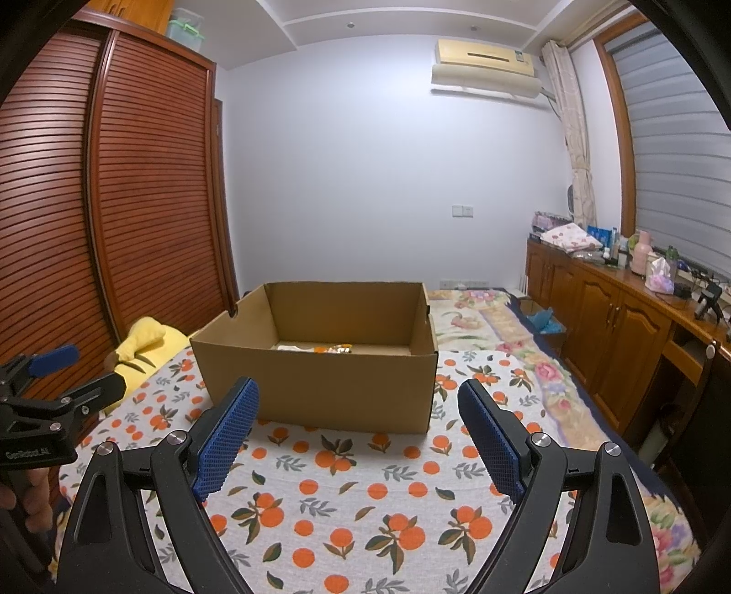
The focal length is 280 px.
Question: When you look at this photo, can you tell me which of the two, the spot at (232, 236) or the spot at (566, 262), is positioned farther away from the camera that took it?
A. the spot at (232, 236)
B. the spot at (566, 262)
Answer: A

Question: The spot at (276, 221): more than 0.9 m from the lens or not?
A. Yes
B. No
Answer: A

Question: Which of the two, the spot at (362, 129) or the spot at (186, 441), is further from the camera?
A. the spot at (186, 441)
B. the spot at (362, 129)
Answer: B

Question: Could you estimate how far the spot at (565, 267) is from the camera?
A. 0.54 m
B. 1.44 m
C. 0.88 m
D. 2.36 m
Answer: B

